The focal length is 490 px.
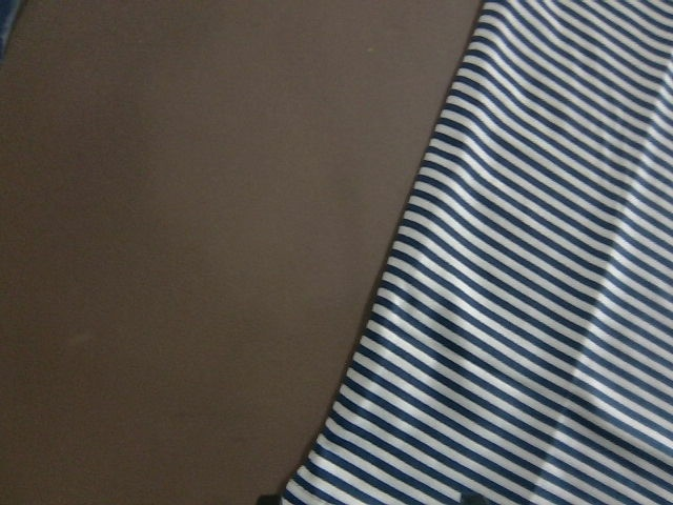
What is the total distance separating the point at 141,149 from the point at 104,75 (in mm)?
30

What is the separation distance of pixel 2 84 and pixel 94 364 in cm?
10.2

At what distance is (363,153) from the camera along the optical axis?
190 millimetres

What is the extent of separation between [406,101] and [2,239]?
15.5 cm

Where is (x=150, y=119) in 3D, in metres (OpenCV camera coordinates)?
(-0.067, -0.049, 0.176)

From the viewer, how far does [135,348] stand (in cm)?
16.9

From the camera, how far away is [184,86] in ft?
0.59

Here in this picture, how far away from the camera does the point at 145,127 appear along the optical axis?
175 mm

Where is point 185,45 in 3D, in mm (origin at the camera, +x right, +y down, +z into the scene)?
(-56, -77, 181)

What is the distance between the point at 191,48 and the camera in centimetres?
18.1

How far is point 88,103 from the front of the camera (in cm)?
17.3

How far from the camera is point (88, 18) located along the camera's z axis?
176 millimetres

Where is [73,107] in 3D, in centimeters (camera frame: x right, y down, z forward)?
(-9.3, -5.2, 17.2)

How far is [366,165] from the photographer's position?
190mm

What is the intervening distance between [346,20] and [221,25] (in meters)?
0.05

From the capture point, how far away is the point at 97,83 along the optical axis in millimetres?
174
